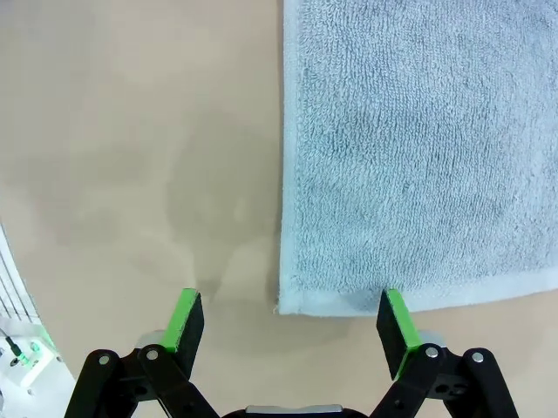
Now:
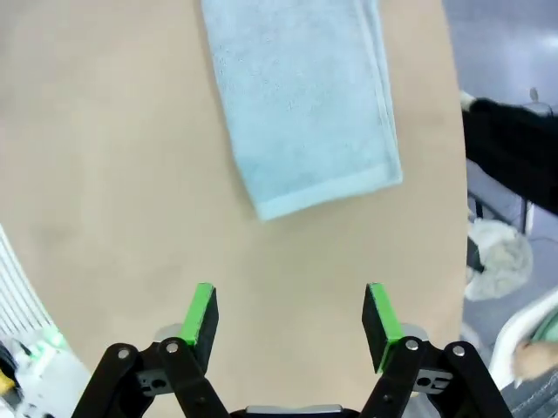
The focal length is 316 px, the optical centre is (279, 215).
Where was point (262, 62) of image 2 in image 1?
out of view
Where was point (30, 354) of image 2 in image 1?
[18, 353]
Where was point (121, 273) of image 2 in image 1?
[254, 343]
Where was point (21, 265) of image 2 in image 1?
[21, 266]
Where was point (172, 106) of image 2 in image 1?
[504, 46]
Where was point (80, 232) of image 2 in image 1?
[182, 248]
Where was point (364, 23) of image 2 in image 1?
out of view
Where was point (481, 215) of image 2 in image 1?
hidden
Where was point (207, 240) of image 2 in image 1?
[453, 315]
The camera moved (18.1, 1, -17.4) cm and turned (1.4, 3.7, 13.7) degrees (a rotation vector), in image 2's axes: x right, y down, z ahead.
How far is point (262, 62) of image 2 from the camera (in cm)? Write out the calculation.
Match in image 1: out of view, so can't triangulate
Depth by eye: about 28.0 cm
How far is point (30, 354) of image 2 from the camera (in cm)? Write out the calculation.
Match in image 1: (18, 353)
Lens distortion: too large to triangulate
Depth by eye: about 46.4 cm
